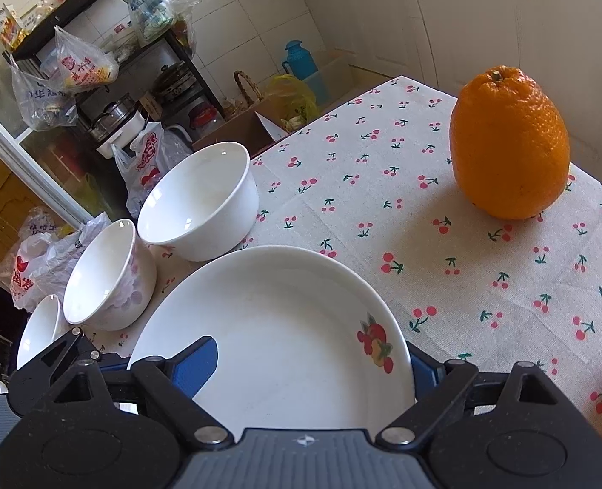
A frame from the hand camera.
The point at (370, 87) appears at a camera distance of 1.44 m.
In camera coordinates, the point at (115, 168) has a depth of 1.24 m.
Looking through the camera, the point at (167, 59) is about 1.30 m away.
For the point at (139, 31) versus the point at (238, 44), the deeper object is the point at (238, 44).
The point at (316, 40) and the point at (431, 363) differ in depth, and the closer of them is the point at (431, 363).
